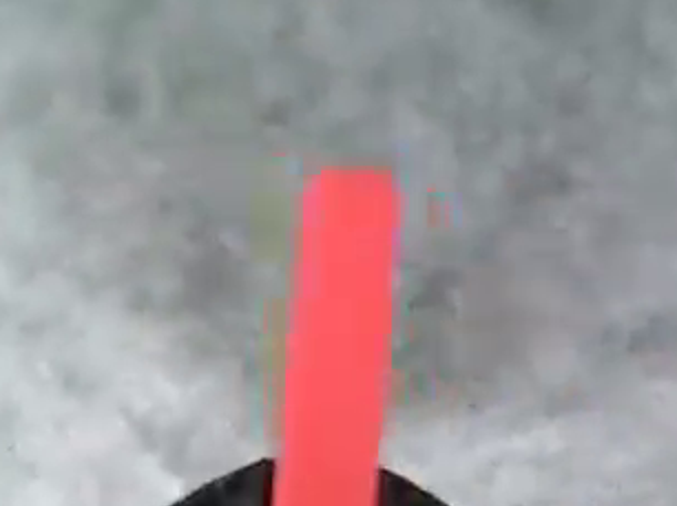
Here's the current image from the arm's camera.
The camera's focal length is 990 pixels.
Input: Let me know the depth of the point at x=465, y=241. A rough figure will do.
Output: Estimated at 12 centimeters.
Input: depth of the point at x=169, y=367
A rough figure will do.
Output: Its depth is about 13 centimeters.
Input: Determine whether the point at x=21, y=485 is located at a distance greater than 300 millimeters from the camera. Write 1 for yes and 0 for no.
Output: 0
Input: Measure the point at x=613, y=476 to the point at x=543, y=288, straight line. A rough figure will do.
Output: Close to 3 centimeters.
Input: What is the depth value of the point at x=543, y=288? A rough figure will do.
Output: 12 centimeters or so.
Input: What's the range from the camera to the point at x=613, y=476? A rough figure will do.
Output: 13 centimeters.
